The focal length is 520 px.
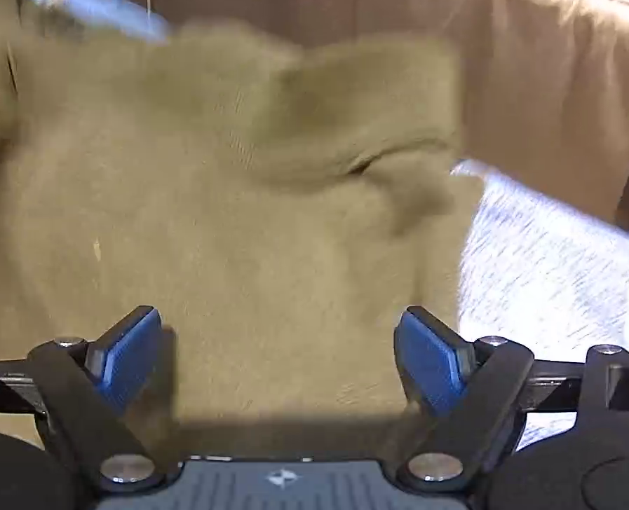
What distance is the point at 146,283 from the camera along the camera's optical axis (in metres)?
0.181

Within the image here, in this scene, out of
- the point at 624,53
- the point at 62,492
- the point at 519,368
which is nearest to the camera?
the point at 62,492

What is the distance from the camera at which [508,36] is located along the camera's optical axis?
0.596m

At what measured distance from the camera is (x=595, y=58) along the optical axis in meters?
0.581

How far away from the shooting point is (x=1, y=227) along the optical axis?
19.3 cm

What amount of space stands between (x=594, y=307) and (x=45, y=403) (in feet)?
0.762

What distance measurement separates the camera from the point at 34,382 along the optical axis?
7.5 centimetres

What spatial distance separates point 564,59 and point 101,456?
2.293ft

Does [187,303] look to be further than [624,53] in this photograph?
No

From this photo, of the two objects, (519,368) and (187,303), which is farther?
(187,303)

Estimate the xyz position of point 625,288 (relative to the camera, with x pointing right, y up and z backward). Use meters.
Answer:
(0.156, -0.021, -0.230)

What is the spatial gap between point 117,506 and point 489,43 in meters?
0.681

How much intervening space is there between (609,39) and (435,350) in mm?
643

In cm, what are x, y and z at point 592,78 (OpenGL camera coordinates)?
(37.6, 22.3, -60.3)

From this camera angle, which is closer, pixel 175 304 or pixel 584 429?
pixel 584 429

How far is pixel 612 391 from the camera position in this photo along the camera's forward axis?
0.080 metres

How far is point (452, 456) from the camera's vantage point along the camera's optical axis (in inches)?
2.49

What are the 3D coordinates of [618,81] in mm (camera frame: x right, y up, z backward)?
(416, 219, -593)

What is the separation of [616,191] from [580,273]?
610 mm

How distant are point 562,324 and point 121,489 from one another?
0.212 meters

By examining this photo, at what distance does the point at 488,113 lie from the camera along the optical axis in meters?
0.688

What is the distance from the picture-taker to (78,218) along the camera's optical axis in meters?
0.196

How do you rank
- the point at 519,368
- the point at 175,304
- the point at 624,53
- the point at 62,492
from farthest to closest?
the point at 624,53 > the point at 175,304 > the point at 519,368 > the point at 62,492
